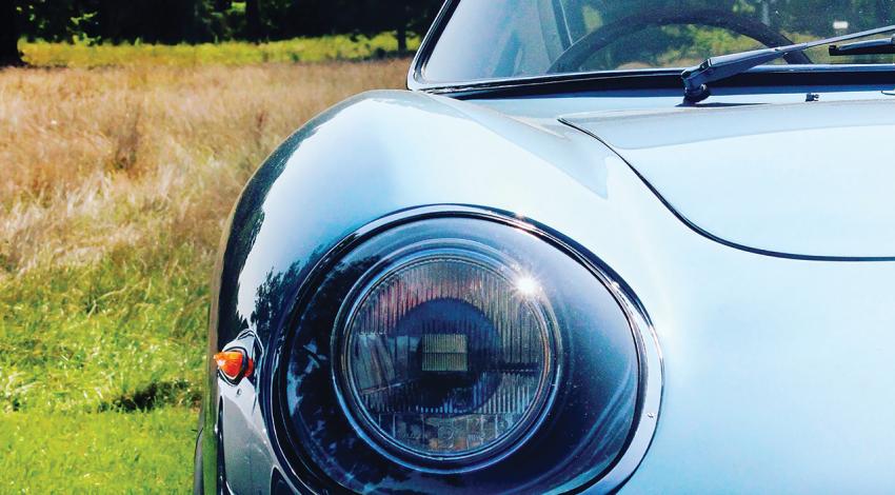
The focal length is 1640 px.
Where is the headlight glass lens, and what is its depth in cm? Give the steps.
Location: (449, 352)
Edges: (398, 451), (497, 253)
Span in the image = √((497 − 398)² + (451 − 253)²) = 221 px
Actual span ≈ 19.0 cm
Distance from the camera = focal length × actual span ÷ span in the image = 1640 × 19.0 ÷ 221 = 141.0 cm
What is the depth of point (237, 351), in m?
1.437
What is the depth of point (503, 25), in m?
2.059
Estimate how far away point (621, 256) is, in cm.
141.5
